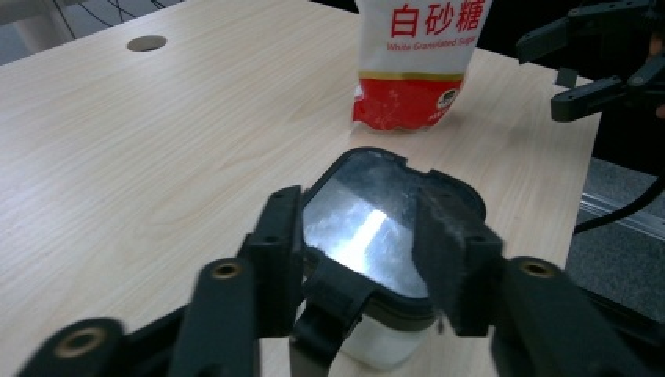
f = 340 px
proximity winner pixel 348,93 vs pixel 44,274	pixel 44,274
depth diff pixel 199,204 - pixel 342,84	-4.8 inches
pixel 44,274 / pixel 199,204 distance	4.1 inches
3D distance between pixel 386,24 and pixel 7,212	12.2 inches
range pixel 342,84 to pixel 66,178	10.8 inches
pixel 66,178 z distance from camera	10.8 inches
